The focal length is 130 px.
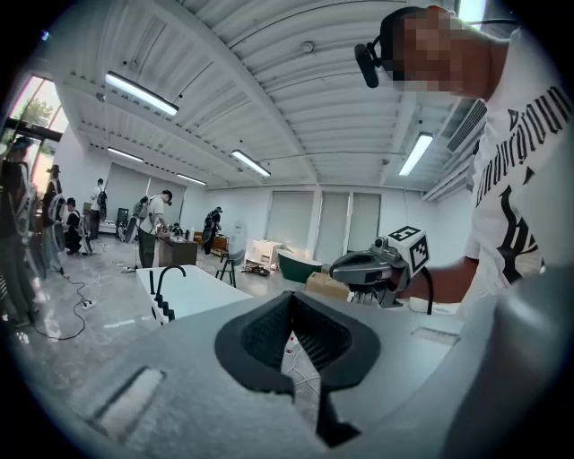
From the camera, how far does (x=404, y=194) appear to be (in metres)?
2.949

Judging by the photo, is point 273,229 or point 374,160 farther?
point 273,229

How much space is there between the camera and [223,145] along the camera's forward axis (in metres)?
2.742

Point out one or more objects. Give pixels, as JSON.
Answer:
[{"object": "white ribbed ceiling", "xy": [268, 81]}]

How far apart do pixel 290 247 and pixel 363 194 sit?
109.39 inches

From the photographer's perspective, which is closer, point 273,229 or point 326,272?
point 326,272

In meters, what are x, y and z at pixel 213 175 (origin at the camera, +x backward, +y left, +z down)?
(-4.744, 2.902, -2.038)

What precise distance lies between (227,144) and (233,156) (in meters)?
0.555

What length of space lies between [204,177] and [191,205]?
1.866m

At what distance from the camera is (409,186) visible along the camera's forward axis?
272.9 centimetres

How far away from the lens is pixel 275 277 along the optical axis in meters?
3.501

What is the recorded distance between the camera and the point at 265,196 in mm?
4739

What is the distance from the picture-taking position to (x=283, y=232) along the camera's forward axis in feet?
14.803

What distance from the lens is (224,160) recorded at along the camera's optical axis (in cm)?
313.4

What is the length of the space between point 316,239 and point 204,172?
4.675 m

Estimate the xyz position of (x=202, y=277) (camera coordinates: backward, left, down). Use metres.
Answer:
(-1.376, 1.000, 0.590)

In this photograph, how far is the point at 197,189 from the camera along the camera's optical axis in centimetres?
566.4

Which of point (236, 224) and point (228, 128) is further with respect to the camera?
point (236, 224)
